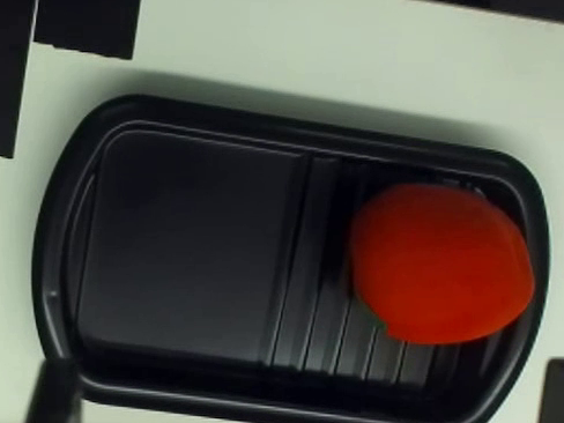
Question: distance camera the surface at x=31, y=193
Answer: 42.8 centimetres.

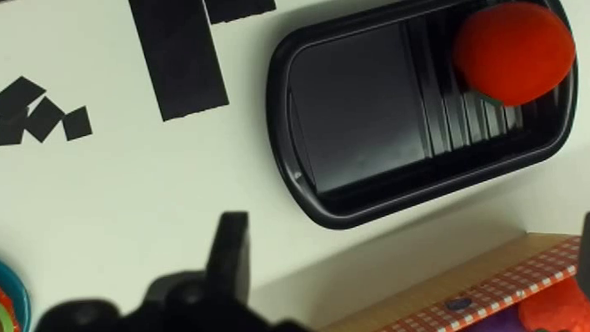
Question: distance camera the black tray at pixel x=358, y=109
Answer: 48.0 centimetres.

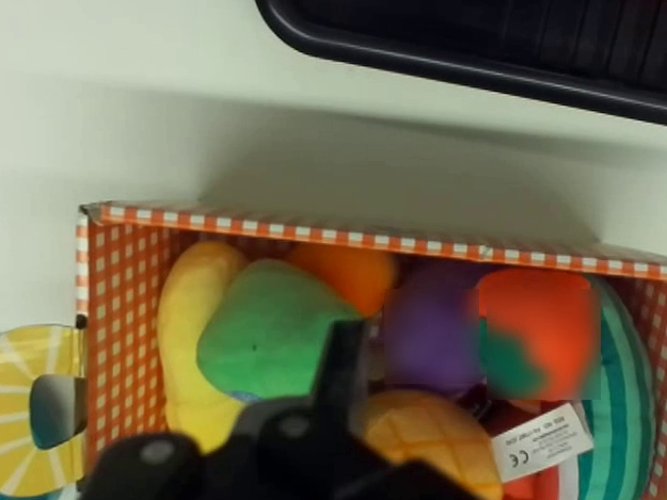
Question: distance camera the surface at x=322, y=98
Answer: 40.9 centimetres.

